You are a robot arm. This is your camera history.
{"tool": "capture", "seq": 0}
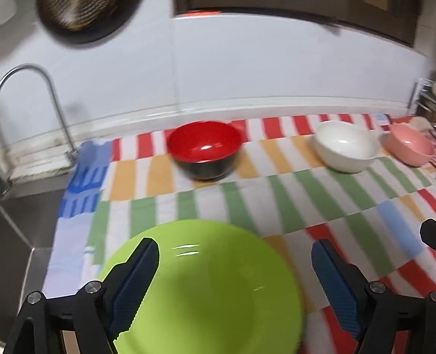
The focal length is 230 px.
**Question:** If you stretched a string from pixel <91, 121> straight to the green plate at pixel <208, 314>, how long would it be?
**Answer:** 43.6cm.

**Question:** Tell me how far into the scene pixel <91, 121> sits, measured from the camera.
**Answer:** 43.3cm.

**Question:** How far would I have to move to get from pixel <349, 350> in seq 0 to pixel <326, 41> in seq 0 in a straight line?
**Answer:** 54.1cm.

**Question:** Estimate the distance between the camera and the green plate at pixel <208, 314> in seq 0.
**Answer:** 20.0cm.

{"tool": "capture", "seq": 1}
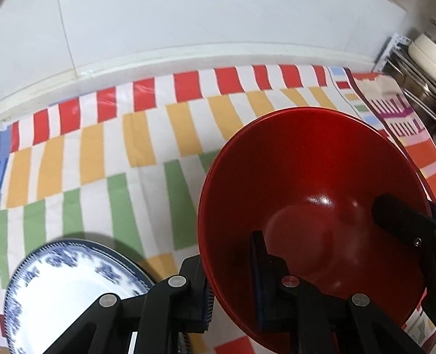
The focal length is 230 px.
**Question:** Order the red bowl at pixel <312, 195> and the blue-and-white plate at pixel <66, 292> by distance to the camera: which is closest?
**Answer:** The red bowl.

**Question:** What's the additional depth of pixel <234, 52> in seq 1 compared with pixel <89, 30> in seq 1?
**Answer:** 11.4cm.

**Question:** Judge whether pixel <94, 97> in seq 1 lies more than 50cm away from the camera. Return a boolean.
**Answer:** False

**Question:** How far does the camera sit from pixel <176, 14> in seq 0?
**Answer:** 35.6cm.

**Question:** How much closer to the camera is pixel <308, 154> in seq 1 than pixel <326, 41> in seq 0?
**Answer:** 27.3cm.

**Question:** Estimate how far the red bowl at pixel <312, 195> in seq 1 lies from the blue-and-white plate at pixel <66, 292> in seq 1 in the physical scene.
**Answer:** 24.6cm.

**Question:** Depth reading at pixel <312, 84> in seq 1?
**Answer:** 40.6cm.

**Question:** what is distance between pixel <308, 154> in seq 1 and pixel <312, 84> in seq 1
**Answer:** 35.8cm.

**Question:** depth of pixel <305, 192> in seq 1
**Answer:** 13.4cm.

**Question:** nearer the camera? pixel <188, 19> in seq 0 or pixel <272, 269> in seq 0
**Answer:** Pixel <272, 269> in seq 0.

